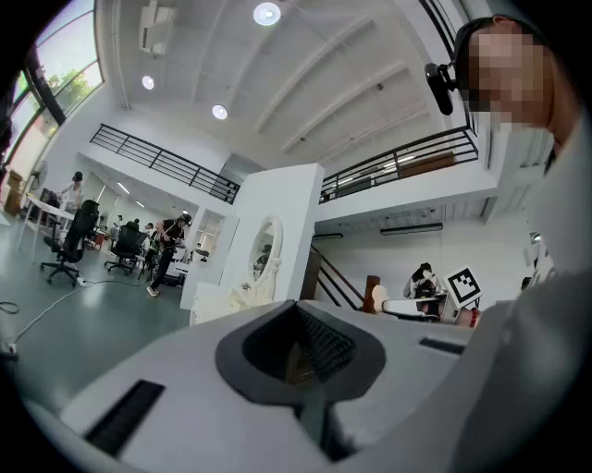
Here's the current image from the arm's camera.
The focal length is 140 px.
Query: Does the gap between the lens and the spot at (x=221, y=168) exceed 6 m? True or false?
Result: false
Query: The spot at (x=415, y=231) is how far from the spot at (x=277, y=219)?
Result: 2.82 m
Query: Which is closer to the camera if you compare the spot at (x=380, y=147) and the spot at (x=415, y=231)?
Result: the spot at (x=415, y=231)
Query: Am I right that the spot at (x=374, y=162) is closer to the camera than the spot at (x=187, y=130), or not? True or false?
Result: true
